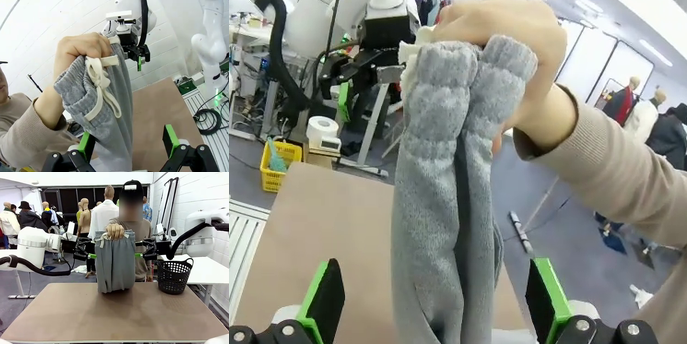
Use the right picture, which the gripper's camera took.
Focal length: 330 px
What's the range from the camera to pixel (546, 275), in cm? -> 12.0 centimeters
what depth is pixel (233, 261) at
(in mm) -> 645 millimeters
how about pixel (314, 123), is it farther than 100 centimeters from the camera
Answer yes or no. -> yes
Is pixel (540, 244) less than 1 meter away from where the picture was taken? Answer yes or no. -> no
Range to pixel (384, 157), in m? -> 2.882 meters
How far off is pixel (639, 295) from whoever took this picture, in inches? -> 98.1 inches
